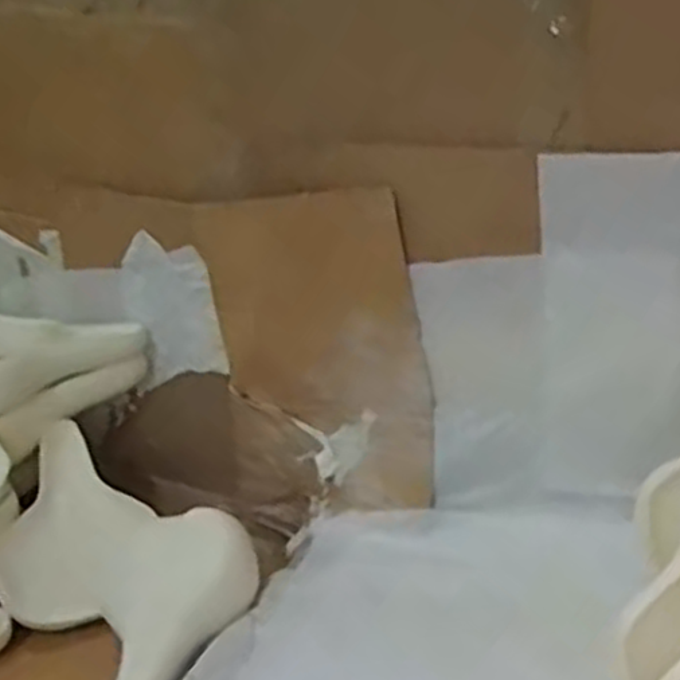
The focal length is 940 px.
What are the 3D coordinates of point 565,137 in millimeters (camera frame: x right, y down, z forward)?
(224, -201, 910)

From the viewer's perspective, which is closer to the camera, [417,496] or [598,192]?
[598,192]

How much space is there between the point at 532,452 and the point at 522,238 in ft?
0.822

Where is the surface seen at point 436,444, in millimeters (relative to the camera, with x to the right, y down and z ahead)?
(113, 121, 1096)

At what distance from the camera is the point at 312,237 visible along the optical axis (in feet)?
3.417

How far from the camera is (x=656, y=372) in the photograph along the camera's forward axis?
0.970m

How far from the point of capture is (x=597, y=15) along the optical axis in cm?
86.9

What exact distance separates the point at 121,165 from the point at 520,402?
1.973 ft

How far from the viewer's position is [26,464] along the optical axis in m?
1.279

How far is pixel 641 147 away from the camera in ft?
2.932

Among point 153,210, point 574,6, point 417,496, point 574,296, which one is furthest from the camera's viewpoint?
point 153,210

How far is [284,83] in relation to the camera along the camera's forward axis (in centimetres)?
108.7

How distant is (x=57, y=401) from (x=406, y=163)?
0.589 metres

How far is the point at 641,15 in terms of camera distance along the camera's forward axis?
849 mm

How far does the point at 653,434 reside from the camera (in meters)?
0.987

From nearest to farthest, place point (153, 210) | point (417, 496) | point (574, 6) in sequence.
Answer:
point (574, 6)
point (417, 496)
point (153, 210)

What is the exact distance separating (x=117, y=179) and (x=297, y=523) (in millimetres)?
512

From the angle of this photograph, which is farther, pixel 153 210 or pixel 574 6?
pixel 153 210

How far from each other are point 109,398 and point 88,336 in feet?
0.324

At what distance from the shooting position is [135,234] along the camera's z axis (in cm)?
125.3

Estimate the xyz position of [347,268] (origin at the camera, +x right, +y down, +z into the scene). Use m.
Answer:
(0.009, -0.082, 1.068)

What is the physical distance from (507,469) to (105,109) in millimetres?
654

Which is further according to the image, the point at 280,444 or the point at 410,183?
the point at 280,444
